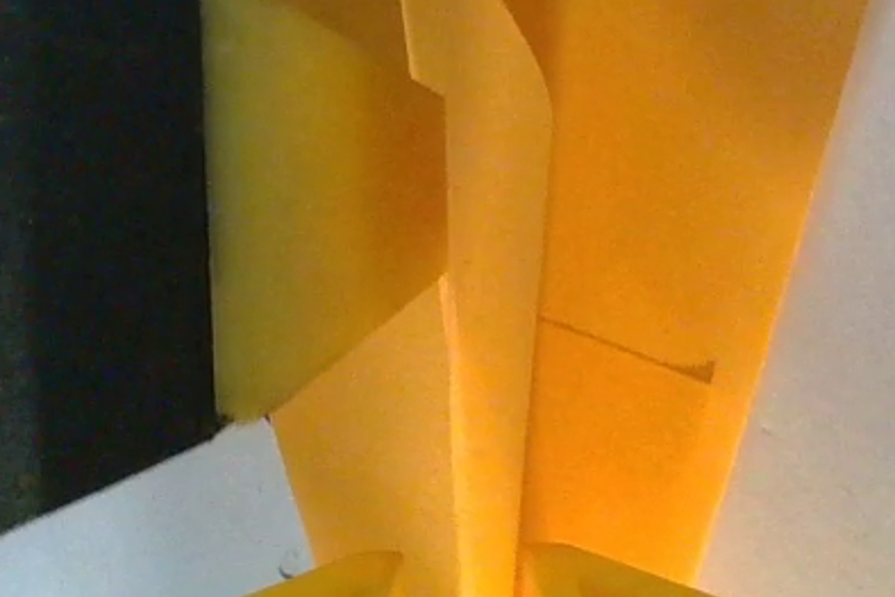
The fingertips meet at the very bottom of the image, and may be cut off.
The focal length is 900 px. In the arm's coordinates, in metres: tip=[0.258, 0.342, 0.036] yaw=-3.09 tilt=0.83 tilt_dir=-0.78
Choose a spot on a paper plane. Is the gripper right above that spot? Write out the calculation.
Paper plane: at (666, 53)
Going straight down, the gripper lands at: (567, 555)
Gap right in the image ≈ 0.016 m
Gap up in the image ≈ 0.060 m
Image right, in the arm's axes = (cos(yaw), sin(yaw)) = (cos(-3.09), sin(-3.09)) = (-0.999, -0.052)
Image up, in the arm's axes = (-sin(yaw), cos(yaw)) = (0.052, -0.999)
Move = gap right × image right + gap up × image up = 0.016 × (-0.999, -0.052) + 0.060 × (0.052, -0.999) = (-0.013, -0.061) m
Target = tip + move = (0.258, 0.342) + (-0.013, -0.061) = (0.245, 0.281) m
Distance to move = √((-0.013)² + (-0.061)²) = 0.062 m
Lined up (within 0.02 m)? 0.062 ≥ 0.02, so no
